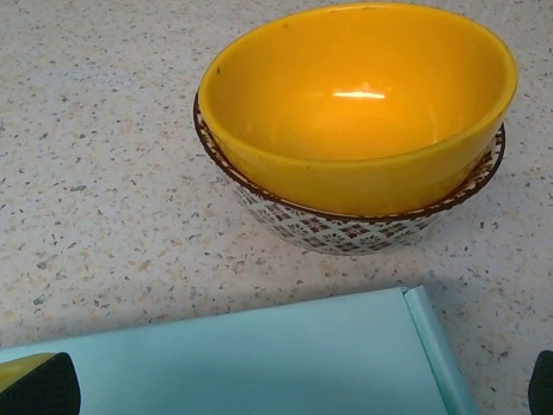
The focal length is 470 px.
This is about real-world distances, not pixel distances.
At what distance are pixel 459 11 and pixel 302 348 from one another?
321 mm

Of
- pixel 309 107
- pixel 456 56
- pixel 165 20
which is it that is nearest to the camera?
pixel 456 56

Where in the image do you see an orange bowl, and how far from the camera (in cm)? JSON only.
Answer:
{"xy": [361, 103], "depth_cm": 20.6}

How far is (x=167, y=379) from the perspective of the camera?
0.130m

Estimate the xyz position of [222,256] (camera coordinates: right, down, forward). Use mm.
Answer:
(-23, 21, 207)

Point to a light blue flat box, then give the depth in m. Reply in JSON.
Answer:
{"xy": [235, 402], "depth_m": 0.126}

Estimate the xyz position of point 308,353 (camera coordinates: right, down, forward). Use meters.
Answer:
(0.009, 0.042, 0.135)

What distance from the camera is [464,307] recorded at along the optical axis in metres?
0.192

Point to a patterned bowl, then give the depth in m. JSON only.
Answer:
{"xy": [355, 225], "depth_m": 0.146}

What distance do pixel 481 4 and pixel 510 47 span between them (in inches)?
2.44

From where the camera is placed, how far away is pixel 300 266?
0.671 ft

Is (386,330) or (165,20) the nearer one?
(386,330)

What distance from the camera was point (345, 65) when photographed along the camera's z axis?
20.6 centimetres

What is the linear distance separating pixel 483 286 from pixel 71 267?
17.7 centimetres

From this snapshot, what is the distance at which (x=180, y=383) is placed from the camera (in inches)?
5.11

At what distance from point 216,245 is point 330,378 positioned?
0.096 metres

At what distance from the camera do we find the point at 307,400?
0.415 feet

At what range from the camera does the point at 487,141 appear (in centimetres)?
14.7

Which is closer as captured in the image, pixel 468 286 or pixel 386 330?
pixel 386 330

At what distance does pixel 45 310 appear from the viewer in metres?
0.190
